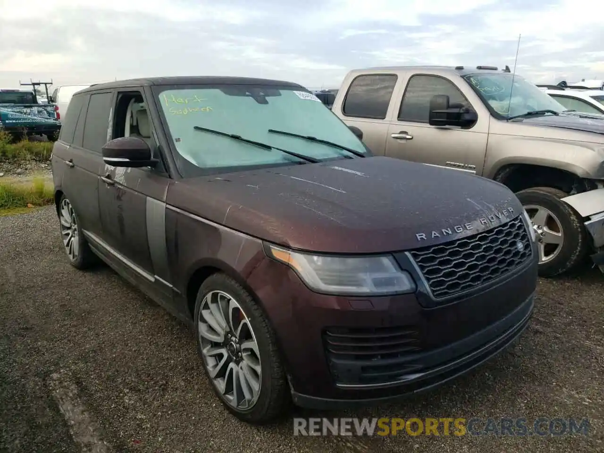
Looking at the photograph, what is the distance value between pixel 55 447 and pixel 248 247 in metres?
1.44

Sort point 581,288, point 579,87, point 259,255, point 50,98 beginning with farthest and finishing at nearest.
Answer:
point 50,98
point 579,87
point 581,288
point 259,255

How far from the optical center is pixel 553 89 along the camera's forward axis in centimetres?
930

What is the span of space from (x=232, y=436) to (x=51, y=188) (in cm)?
762

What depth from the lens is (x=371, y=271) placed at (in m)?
2.09

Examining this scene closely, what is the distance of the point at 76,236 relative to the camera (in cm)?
471

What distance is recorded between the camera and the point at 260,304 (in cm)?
224

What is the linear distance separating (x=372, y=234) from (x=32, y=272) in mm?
4161

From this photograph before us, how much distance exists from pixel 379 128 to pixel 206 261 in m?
3.99

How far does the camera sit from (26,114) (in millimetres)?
16922

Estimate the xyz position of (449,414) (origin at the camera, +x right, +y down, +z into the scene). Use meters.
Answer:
(0.81, 1.03, 2.65)

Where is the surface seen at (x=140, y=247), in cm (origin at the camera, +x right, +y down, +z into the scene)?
(-110, 14, 331)

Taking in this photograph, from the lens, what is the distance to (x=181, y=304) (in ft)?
9.75

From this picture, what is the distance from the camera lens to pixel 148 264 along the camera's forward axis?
326 centimetres

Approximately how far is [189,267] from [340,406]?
3.72 feet

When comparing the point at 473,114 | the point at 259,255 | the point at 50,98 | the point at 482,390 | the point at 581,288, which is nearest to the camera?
the point at 259,255

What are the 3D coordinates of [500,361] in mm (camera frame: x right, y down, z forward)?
(1281, 869, 3127)

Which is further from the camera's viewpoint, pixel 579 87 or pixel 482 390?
pixel 579 87

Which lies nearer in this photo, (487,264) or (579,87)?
(487,264)

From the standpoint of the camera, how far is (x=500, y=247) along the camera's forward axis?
2492 millimetres

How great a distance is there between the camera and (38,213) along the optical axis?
7617mm

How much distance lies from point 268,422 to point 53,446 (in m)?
1.10

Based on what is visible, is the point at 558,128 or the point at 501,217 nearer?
the point at 501,217
